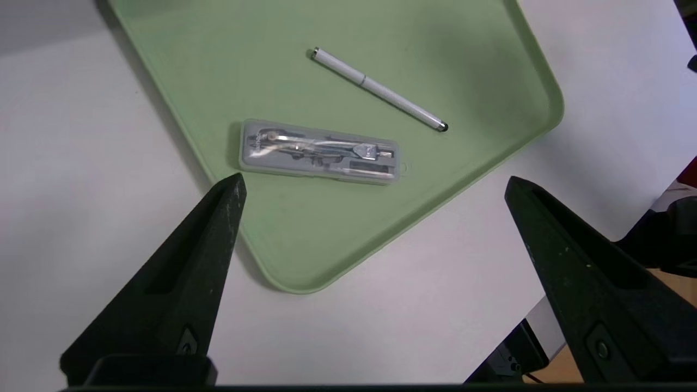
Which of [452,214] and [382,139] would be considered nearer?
[382,139]

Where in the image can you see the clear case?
(318, 152)

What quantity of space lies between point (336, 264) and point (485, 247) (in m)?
0.15

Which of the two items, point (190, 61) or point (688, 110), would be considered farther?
point (688, 110)

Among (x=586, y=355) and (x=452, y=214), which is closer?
(x=586, y=355)

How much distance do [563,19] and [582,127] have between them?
5.63 inches

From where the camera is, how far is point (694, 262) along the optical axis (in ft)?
1.41

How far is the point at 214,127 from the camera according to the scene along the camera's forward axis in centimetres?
24.7

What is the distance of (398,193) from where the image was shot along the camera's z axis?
299 mm

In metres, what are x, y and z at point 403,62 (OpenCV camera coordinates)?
(0.052, -0.125, 0.323)

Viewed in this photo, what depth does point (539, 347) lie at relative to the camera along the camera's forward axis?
471 mm

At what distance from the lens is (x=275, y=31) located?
277 millimetres

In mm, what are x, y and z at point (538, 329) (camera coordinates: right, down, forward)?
(257, 177, 469)

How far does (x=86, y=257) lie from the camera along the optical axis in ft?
0.68

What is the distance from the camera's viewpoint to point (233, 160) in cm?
24.8

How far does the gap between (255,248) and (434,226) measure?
0.16 metres

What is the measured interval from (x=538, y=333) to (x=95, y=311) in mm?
498

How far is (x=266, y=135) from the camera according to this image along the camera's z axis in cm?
24.7
